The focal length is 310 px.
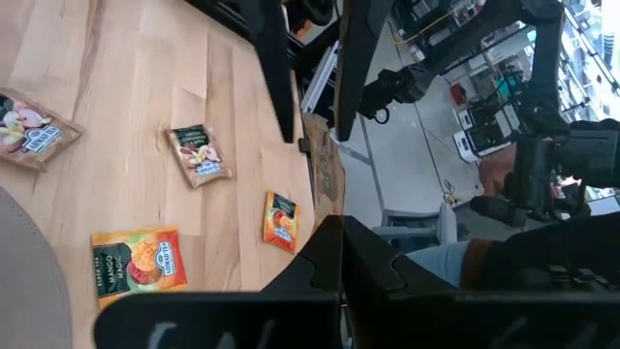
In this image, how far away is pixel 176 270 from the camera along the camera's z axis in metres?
0.31

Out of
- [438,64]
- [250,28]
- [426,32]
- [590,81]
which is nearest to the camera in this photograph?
[250,28]

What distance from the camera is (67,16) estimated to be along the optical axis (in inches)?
12.64

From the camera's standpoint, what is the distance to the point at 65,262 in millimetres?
247

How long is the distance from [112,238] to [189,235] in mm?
74

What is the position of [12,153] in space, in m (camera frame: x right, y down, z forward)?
(-0.234, -0.018, 0.242)

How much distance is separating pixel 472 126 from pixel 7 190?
5512 millimetres

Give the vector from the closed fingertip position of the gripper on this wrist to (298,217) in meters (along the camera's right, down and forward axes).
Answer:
(-0.031, 0.042, 0.367)

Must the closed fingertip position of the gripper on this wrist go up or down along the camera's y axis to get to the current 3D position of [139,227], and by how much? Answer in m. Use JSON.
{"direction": "down", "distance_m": 0.029}

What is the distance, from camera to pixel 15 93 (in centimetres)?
26.4

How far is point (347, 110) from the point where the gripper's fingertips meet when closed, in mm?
45

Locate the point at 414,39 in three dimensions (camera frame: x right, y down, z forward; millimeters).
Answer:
(1632, -2220, 5016)

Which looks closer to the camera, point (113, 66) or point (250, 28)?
point (250, 28)

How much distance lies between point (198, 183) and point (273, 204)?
0.378 ft

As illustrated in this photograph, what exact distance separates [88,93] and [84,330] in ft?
0.71

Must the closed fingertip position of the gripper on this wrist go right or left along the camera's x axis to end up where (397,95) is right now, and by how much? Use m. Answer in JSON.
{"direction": "right", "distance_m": 0.194}

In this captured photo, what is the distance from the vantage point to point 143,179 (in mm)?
320

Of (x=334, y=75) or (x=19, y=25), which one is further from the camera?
(x=334, y=75)

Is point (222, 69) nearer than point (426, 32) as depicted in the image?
Yes

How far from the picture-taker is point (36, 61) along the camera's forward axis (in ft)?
0.94

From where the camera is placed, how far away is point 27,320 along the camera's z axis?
0.722 ft

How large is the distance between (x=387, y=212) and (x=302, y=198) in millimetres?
1115

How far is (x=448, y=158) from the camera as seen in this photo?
461.6cm

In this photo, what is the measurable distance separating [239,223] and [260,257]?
0.164ft

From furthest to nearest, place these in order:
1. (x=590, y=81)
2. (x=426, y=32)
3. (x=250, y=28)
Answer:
(x=426, y=32) → (x=590, y=81) → (x=250, y=28)

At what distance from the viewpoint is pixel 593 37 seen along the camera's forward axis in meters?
3.90

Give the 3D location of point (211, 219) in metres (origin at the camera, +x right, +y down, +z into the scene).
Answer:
(-0.117, 0.049, 0.363)
